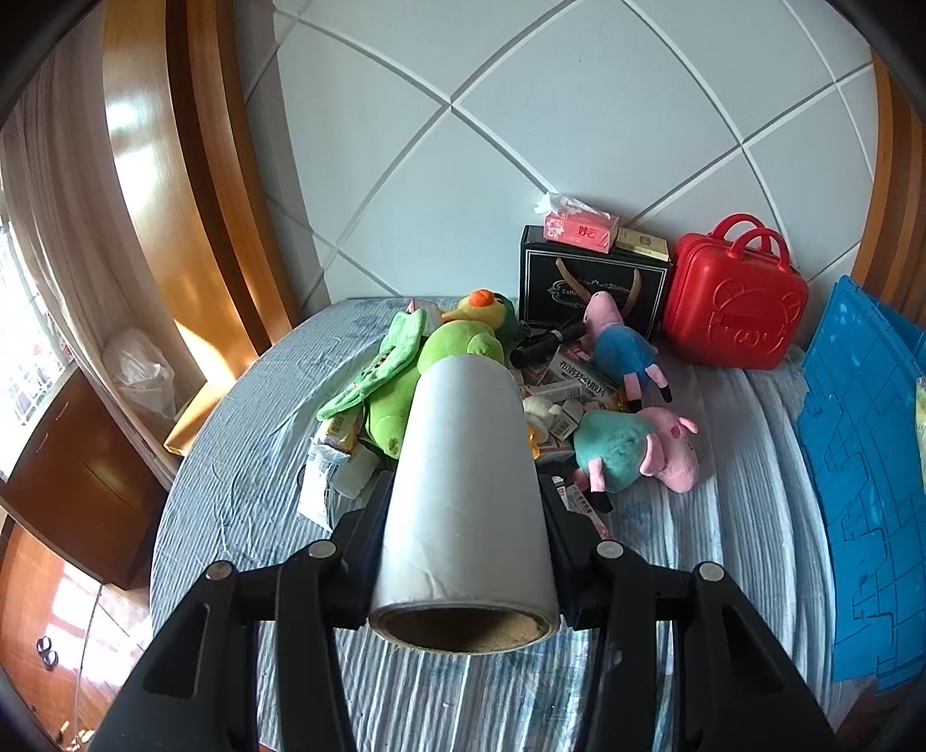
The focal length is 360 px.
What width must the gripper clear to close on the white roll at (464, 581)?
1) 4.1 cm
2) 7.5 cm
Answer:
1) 4.1 cm
